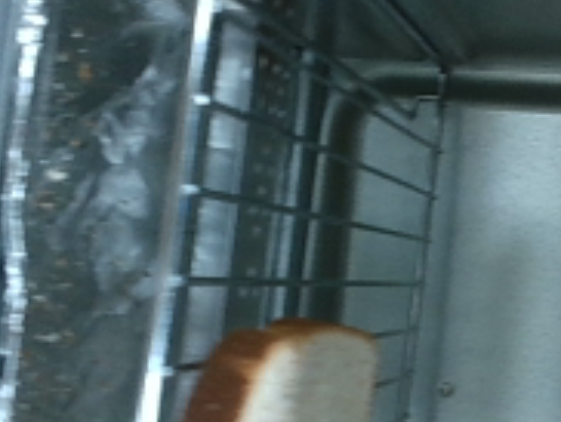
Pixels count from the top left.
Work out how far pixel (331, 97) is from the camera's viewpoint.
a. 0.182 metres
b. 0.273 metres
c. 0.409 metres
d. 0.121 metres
c. 0.409 metres

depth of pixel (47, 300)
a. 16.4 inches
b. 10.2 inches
b. 10.2 inches

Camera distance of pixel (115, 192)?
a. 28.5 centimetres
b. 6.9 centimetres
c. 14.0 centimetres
a. 28.5 centimetres

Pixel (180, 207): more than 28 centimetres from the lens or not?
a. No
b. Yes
a. No

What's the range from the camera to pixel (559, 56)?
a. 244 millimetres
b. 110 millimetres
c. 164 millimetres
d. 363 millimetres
d. 363 millimetres

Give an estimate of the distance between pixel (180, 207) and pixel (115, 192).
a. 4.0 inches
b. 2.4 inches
a. 4.0 inches

